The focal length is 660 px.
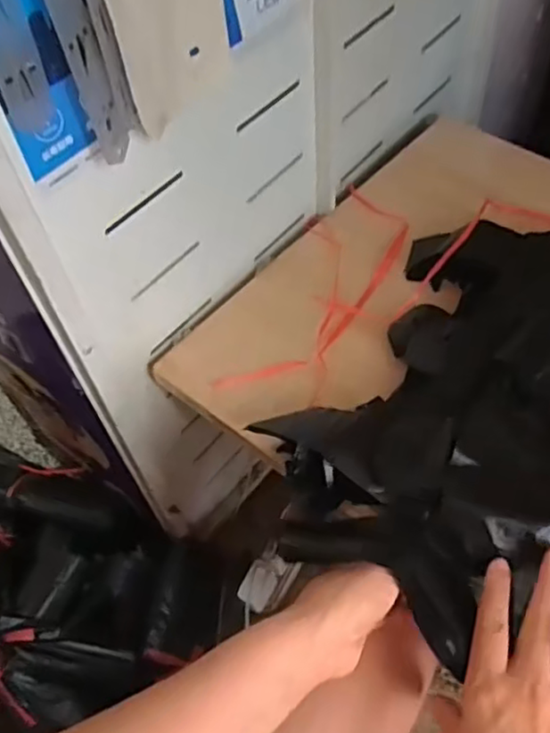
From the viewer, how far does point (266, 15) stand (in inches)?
21.49

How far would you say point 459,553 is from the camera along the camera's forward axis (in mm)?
458

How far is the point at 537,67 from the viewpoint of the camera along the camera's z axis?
0.986 m

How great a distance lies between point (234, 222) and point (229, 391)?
17.2cm

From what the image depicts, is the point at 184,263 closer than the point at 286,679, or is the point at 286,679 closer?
the point at 286,679

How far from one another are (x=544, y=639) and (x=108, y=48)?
45.8cm

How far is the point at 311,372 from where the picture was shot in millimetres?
627

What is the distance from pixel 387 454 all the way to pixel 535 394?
14.2cm

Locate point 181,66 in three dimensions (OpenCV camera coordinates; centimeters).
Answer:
(-6.9, -22.0, 50.1)

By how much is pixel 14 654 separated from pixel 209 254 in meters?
0.477

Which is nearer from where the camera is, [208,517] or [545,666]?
[545,666]

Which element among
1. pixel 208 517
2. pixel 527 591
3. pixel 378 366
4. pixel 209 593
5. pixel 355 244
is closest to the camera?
pixel 527 591

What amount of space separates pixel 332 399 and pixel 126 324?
0.656 ft

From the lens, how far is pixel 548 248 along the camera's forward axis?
651 mm

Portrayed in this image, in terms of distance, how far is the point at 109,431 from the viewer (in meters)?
0.650

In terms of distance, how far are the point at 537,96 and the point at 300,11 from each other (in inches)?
23.49

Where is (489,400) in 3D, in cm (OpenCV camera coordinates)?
(17.9, 2.9, 54.7)

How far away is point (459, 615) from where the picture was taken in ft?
1.399

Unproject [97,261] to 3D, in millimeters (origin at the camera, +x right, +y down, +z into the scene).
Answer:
(-140, -82, 528)

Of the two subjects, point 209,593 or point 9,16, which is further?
point 209,593

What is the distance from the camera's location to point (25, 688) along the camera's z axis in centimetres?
66.4

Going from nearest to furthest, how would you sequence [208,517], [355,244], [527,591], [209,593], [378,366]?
[527,591]
[378,366]
[355,244]
[209,593]
[208,517]

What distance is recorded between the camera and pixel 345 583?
15.31 inches
